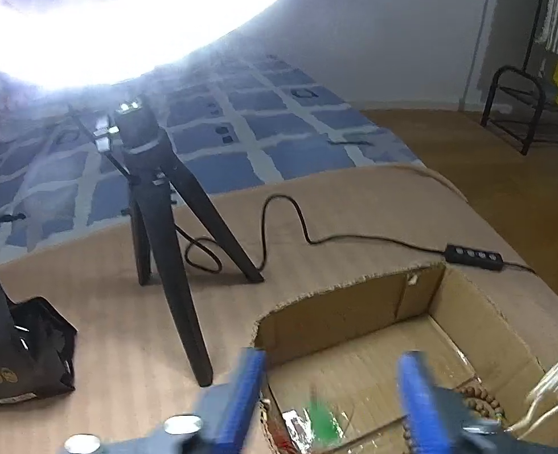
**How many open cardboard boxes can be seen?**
There is one open cardboard box.

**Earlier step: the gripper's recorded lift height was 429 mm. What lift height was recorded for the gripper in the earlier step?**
The recorded lift height was 429 mm.

**What's the distance from my viewpoint to the spot at (x=460, y=409)?**
around 0.074 m

**How far away does the spot at (x=380, y=446) sit from the point where this was shot?**
around 0.195 m

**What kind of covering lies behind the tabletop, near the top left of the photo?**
It is a blue patterned fabric with lighter bands.

**distance the open cardboard box at (x=352, y=303) and the black tripod at (x=164, y=228)**
around 0.141 m

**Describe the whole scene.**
A black stand with a bright light above it is on a light brown surface, with a black cable running off to the right. An open cardboard container in front holds a few small items, including something green and something brown and beaded or braided. A black bag-like object is at the left, and blurry blue gripper fingers show at the bottom.

